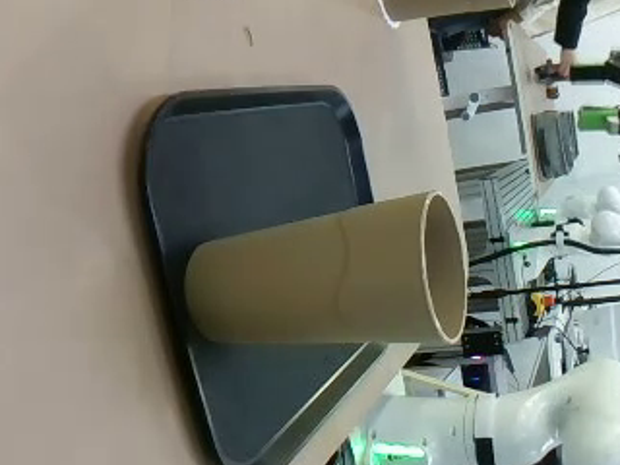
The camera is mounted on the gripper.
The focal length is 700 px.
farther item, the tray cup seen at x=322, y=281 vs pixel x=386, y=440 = pixel x=386, y=440
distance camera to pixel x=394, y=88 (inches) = 34.0
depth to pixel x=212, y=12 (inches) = 19.4
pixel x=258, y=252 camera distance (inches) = 16.0
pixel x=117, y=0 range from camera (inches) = 15.6
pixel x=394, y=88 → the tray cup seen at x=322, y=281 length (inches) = 21.1
